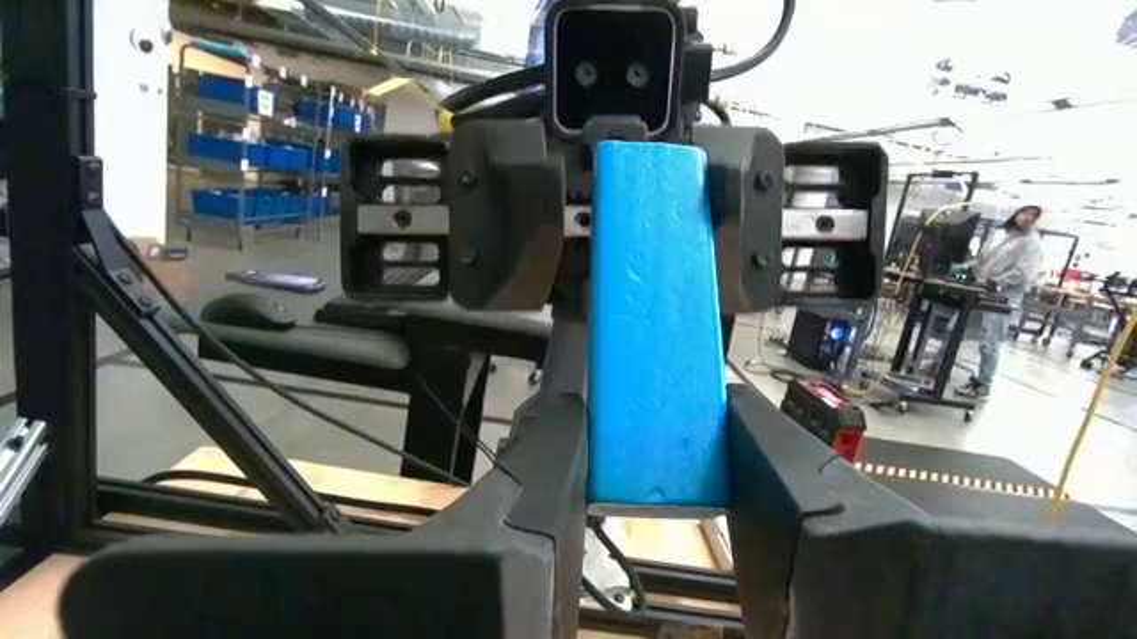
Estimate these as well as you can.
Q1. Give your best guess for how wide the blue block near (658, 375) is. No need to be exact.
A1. 23 mm.

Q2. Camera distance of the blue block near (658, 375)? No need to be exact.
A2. 101 mm.

